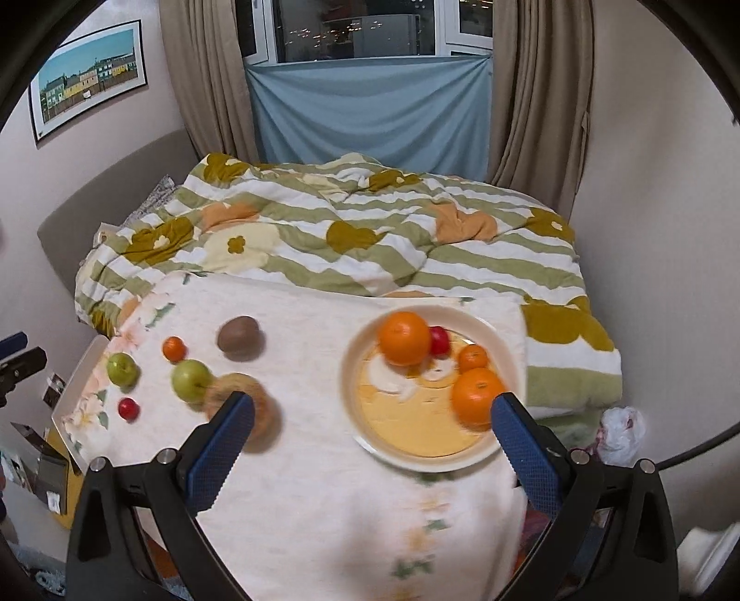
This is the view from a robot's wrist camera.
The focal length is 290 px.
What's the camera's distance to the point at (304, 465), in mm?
Looks like 252 mm.
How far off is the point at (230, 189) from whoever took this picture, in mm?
It's roughly 945 mm from the lens.
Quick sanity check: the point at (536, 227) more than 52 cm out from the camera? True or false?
true
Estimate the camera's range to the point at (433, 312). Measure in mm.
341 mm or so.
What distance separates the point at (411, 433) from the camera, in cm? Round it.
The camera is 26 cm from the point at (411, 433).
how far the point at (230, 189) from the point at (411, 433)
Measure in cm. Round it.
Best guess: 109 cm.
